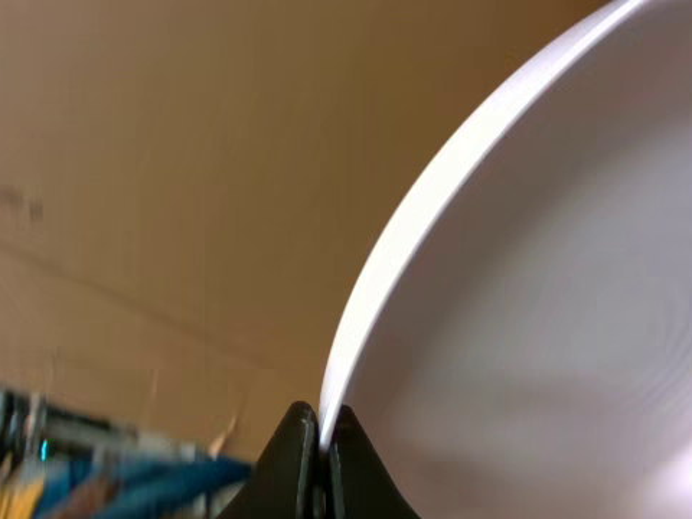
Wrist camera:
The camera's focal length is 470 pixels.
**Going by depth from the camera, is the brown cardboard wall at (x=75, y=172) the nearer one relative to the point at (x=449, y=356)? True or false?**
False

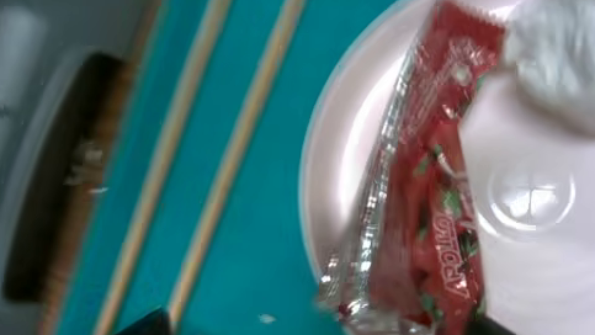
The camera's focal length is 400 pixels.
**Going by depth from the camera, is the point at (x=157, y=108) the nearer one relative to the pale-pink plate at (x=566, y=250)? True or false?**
False

